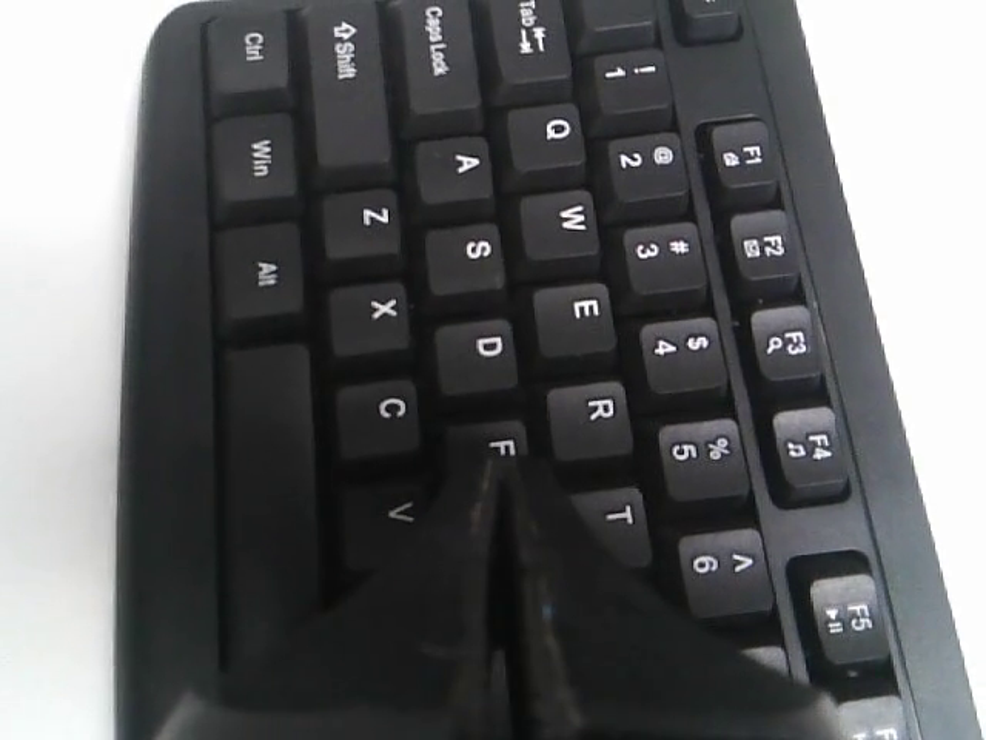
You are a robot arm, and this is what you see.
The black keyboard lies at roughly 14.6 cm from the camera.
